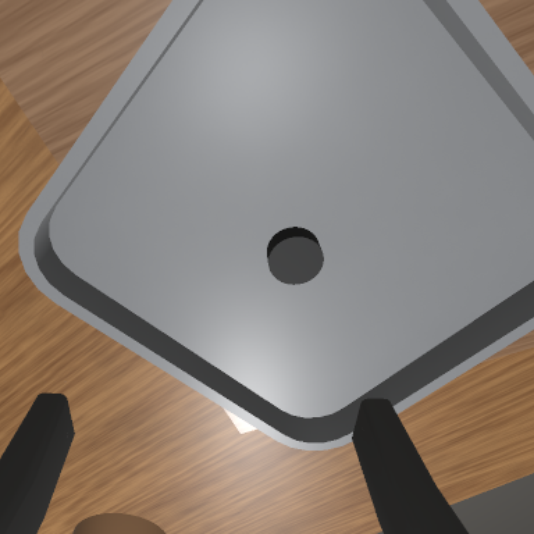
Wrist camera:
[request] With depth held fixed, what translation aligns the gripper with the tray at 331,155? Measure in mm. Answer in JSON. Count right and down as positive.
[reply] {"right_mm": 56, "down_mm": -35}
[request] How far does the TCP still need to travel forward to reach the level of the spot at 512,292? Measure in mm. Answer in JSON.
[reply] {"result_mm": 130}
[request] Sideways adjustment for the spot at 46,205? Measure in mm. Answer in JSON. Positive means right.
[reply] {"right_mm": -81}
